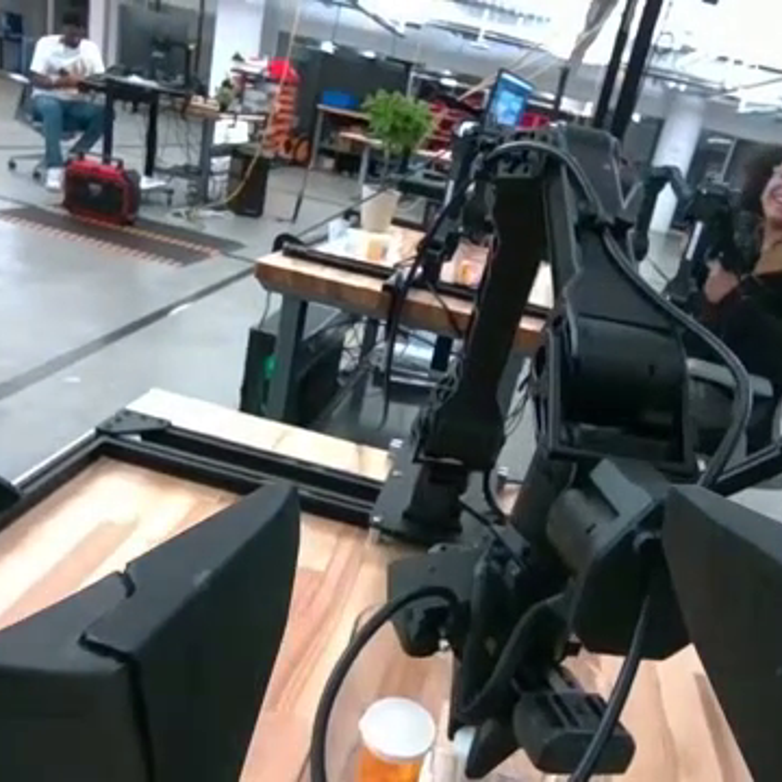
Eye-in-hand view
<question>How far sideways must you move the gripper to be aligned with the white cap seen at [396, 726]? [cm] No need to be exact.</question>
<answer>Left by 3 cm.</answer>
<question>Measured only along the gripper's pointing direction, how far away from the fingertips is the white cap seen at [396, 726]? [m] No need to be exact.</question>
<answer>0.23 m.</answer>
